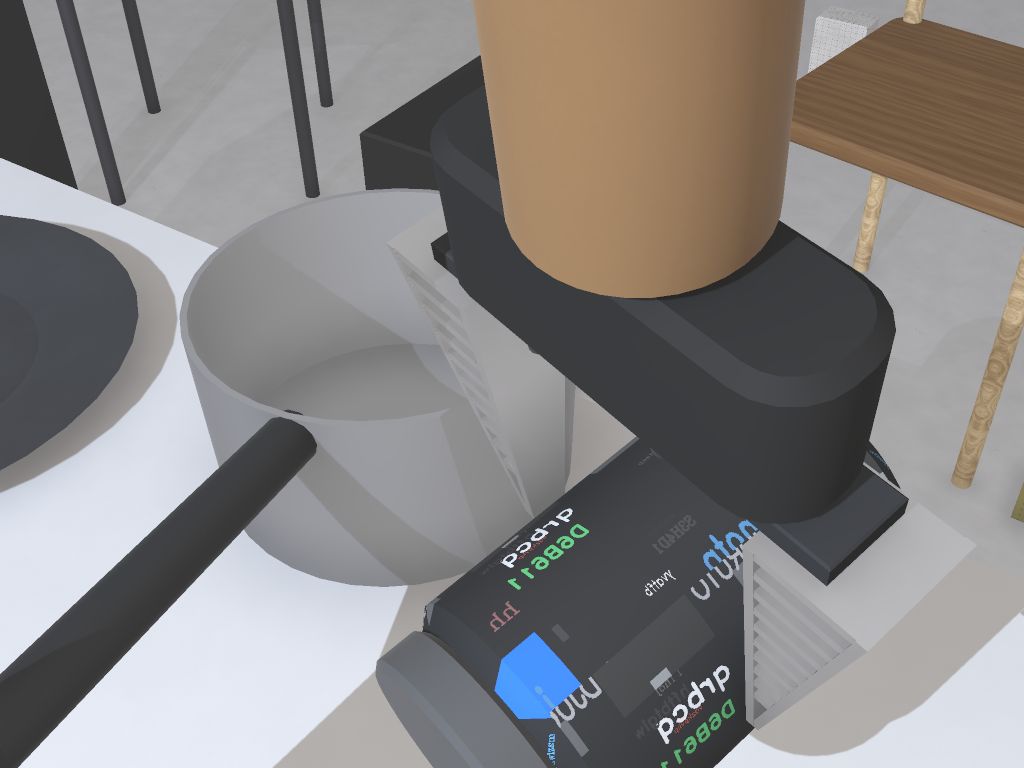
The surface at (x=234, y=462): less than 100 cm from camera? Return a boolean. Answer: True
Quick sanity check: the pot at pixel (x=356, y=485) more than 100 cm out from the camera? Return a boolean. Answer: False
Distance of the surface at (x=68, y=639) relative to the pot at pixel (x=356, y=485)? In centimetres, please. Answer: Around 14.5 cm
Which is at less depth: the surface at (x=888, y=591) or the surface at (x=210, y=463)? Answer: The surface at (x=888, y=591)
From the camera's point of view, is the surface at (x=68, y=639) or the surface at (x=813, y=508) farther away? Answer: The surface at (x=68, y=639)
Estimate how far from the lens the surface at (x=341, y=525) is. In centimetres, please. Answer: Around 48.1 cm
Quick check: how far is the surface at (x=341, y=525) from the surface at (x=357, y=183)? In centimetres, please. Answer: Around 195.4 cm
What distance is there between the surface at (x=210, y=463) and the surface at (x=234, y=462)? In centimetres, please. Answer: Around 15.2 cm
